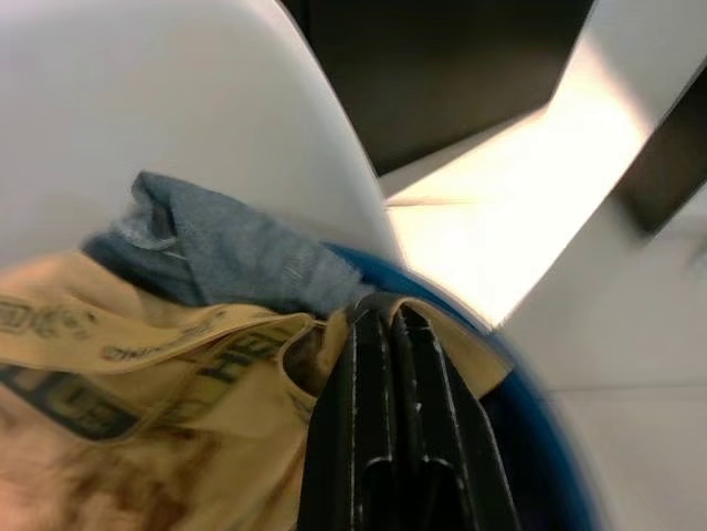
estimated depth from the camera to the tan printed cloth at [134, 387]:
0.18 m
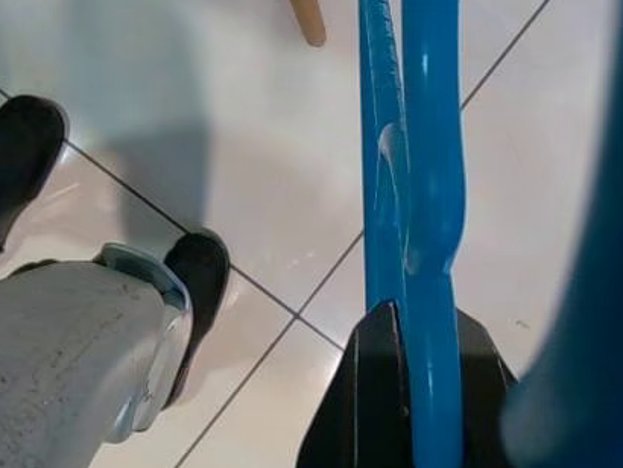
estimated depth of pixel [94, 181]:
0.66 m
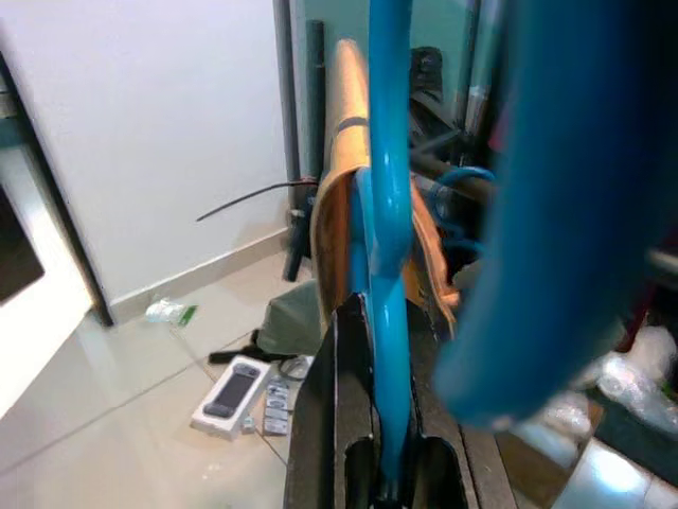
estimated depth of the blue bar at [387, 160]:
0.07 m
